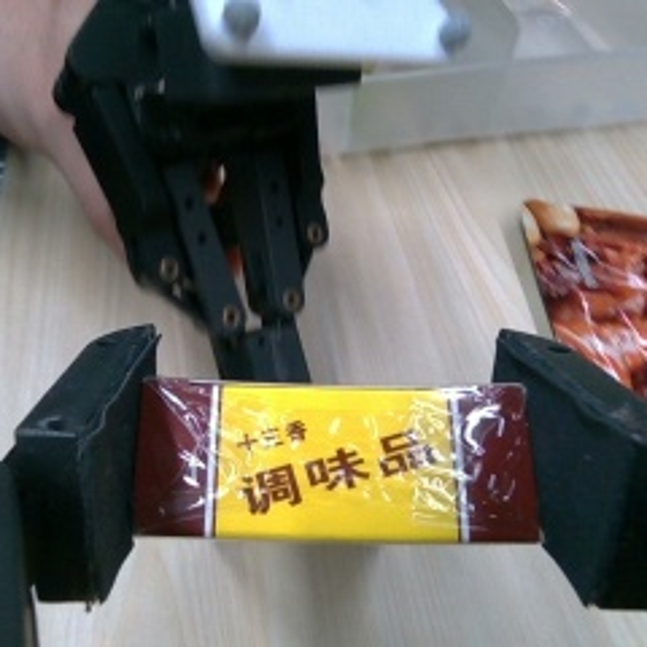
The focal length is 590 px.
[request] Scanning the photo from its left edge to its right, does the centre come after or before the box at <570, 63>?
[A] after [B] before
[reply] [B] before
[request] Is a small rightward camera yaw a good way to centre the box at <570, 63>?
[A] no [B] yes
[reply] [B] yes
